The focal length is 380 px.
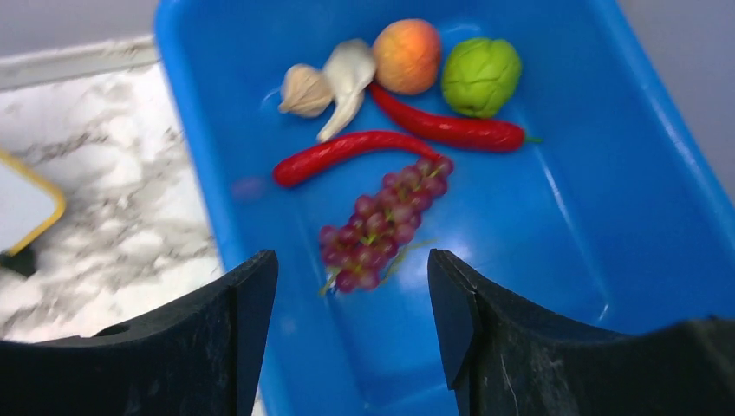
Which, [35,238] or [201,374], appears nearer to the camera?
[201,374]

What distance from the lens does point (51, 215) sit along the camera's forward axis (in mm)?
334

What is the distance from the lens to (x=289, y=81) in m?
0.338

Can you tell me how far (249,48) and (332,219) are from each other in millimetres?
166

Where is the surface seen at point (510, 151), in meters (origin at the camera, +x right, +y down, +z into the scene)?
(0.131, -0.055, 0.350)

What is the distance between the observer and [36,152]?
0.376 metres

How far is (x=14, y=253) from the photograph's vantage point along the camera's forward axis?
330 mm

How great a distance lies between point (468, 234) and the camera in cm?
34.9

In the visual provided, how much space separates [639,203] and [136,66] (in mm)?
483

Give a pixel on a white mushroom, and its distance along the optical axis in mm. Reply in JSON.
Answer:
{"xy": [347, 77], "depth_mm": 350}

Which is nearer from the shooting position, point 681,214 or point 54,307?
point 681,214

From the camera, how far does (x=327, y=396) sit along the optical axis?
27.0 centimetres

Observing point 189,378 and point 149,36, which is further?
point 149,36

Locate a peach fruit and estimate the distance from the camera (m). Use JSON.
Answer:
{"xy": [407, 55], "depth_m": 0.323}

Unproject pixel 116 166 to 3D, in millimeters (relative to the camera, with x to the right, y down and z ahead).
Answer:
(-254, -44, 373)

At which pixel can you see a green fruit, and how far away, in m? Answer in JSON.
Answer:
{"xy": [481, 75], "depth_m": 0.312}

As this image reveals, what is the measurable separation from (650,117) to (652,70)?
3.0 cm

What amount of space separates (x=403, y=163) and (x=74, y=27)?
35.9 centimetres

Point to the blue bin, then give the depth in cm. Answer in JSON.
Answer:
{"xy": [658, 174], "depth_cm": 25.0}

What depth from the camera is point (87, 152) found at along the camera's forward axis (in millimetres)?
376

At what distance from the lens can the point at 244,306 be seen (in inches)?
4.24
